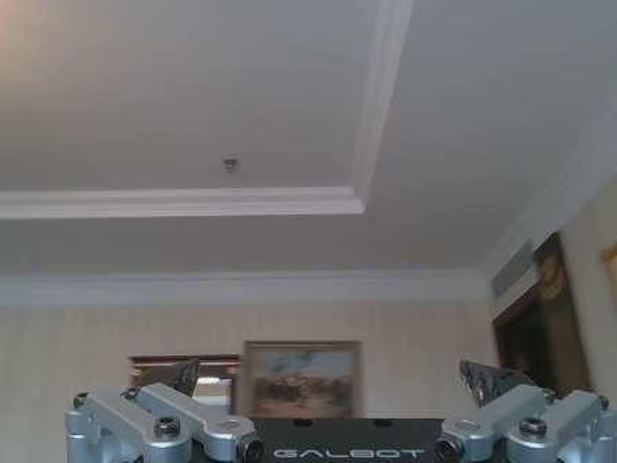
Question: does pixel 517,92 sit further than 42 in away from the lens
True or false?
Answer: True

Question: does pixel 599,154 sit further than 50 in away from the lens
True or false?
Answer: True

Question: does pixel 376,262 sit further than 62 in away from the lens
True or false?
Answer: True

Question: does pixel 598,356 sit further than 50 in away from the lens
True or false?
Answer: True

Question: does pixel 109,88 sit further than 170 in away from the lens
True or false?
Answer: False

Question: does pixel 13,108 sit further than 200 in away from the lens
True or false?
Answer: False

